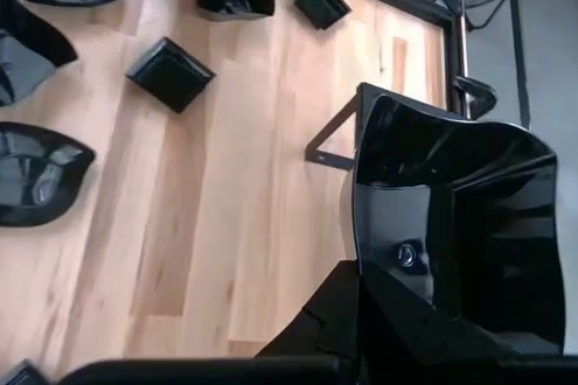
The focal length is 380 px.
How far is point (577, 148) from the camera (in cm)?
211.0
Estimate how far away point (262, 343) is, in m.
0.37
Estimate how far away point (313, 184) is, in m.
0.43
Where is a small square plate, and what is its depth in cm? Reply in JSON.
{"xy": [171, 75], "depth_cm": 37.8}
